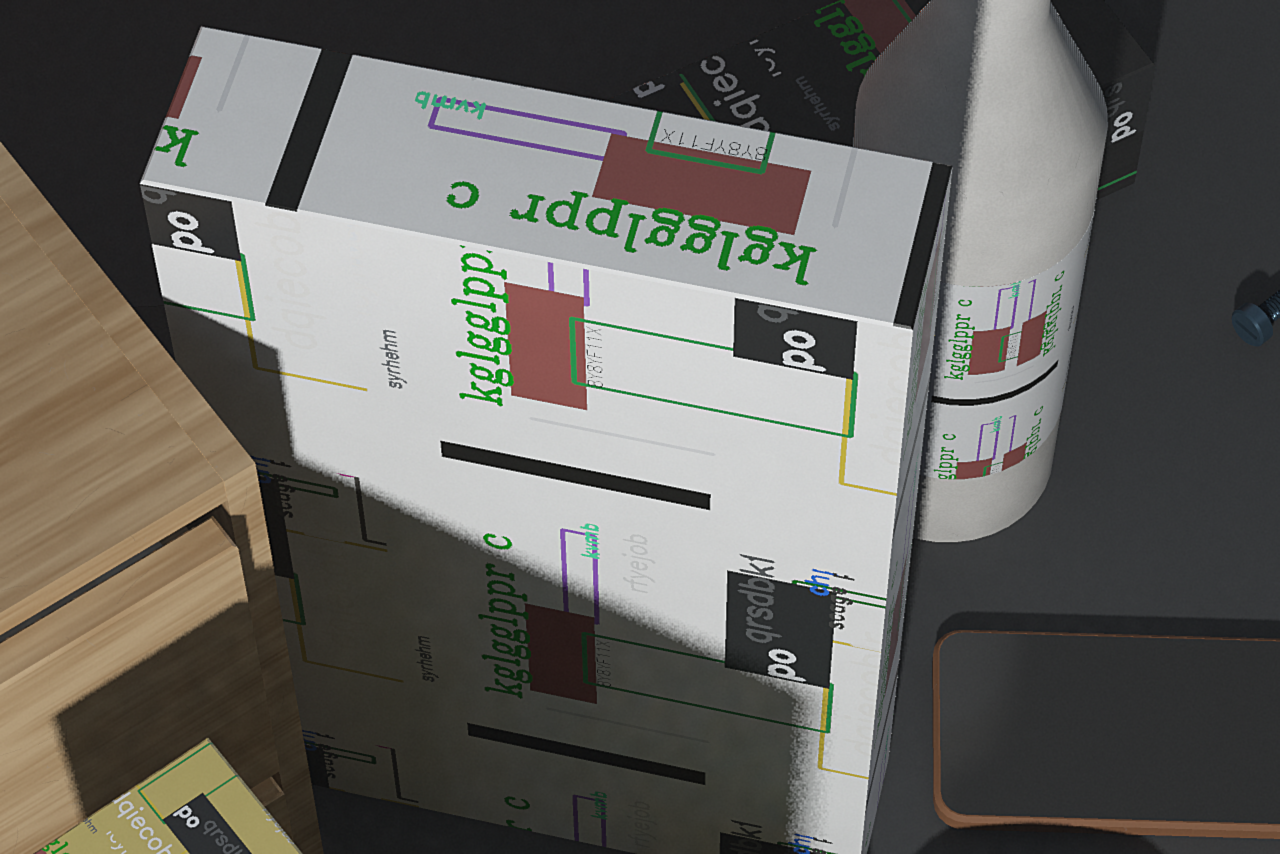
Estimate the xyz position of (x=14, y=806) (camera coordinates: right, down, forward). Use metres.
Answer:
(-0.163, 0.099, 0.954)

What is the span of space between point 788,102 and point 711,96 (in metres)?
0.03

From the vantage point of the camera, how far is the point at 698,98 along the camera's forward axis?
1.26 metres

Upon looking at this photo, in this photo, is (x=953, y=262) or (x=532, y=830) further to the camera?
(x=532, y=830)

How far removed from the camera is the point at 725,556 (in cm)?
101.2

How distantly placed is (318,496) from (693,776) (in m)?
0.16

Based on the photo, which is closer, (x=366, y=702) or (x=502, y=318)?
(x=502, y=318)

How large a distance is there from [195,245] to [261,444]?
0.09m

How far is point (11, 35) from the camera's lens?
4.479ft

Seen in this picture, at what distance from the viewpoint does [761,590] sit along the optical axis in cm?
102.2

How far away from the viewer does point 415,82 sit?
943mm

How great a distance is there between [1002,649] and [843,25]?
0.23 m

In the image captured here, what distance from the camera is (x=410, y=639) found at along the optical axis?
109.5 cm

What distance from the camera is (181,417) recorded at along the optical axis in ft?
3.08

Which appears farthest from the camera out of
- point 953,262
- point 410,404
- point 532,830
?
point 532,830

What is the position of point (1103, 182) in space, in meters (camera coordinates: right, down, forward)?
(0.166, -0.087, 1.312)

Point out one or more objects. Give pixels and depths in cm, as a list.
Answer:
- box (562, 437): 98.0 cm

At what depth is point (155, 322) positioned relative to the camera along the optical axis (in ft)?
3.99
